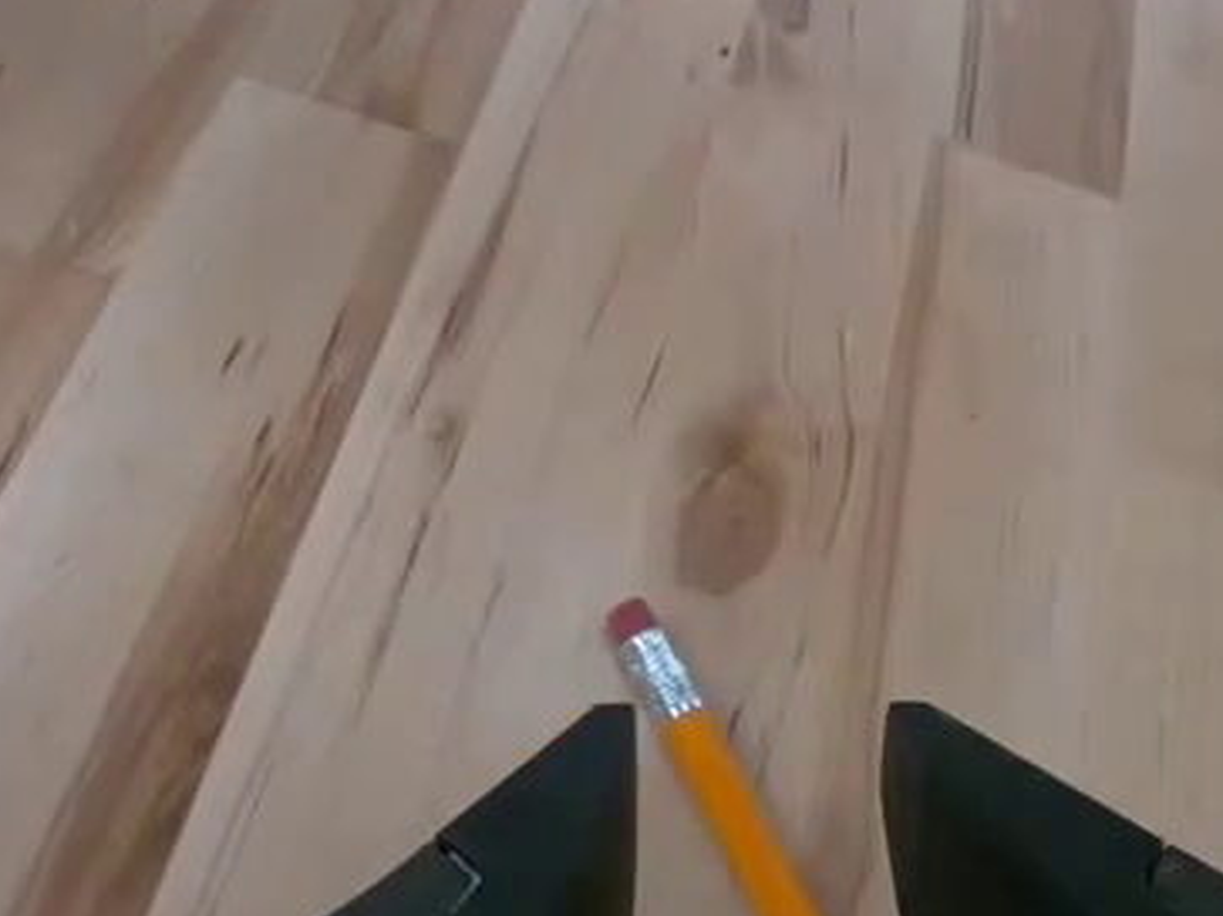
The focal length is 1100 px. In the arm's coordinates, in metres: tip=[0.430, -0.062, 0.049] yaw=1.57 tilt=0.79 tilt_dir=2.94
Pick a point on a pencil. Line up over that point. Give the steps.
Pencil: at (692, 735)
Where the gripper would land: (671, 864)
Offset right in the picture ~ 0.002 m
Offset up in the picture ~ 0.019 m
Picture right, in the arm's axes = (cos(yaw), sin(yaw)) = (cos(1.57), sin(1.57)) = (0.001, 1.000)
Picture up, in the arm's axes = (-sin(yaw), cos(yaw)) = (-1.000, 0.001)
Move = offset right * picture right + offset up * picture up = 0.002 * (0.001, 1.000) + 0.019 * (-1.000, 0.001) = (-0.019, 0.002) m
Goal = tip + move = (0.430, -0.062) + (-0.019, 0.002) = (0.411, -0.060) m
Length of the move = sqrt((-0.019)**2 + 0.002**2) = 0.019 m
Lined up before the move (within 0.02 m)? 0.019 < 0.02, so yes
